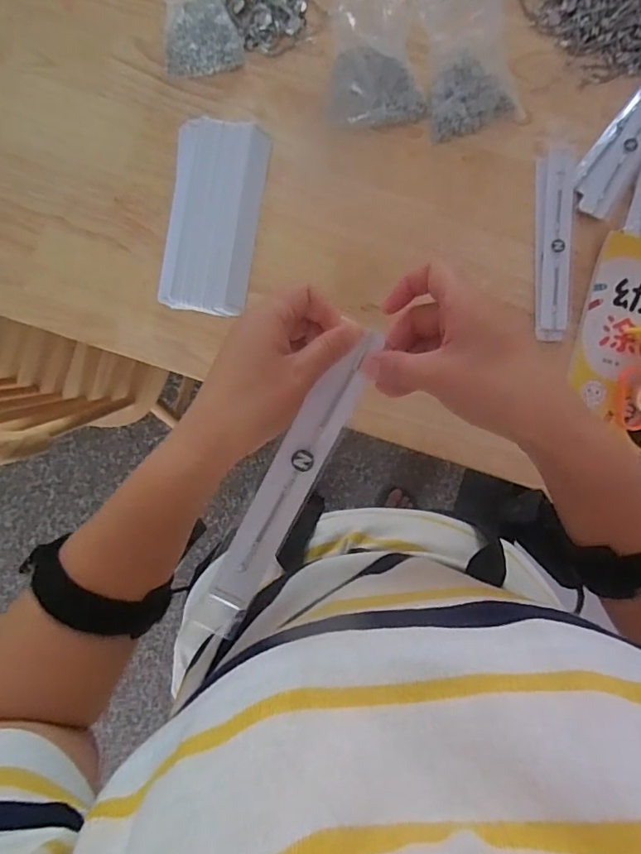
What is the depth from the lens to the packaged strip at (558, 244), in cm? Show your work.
Opposite edges: (556, 148), (548, 342)
Real size across the line of sight ~ 21.5 cm
Size in pixels = sqrt((556 - 548)**2 + (342 - 148)**2) = 194 px
Focal length ~ 520 px
Depth = focal length * real size / size in pixels = 520 * 21.5 / 194 = 57.6 cm
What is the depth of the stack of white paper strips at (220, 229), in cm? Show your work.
Opposite edges: (227, 122), (201, 312)
Real size across the line of sight ~ 21.0 cm
Size in pixels = sqrt((227 - 201)**2 + (312 - 122)**2) = 192 px
Depth = focal length * real size / size in pixels = 520 * 21.0 / 192 = 56.9 cm
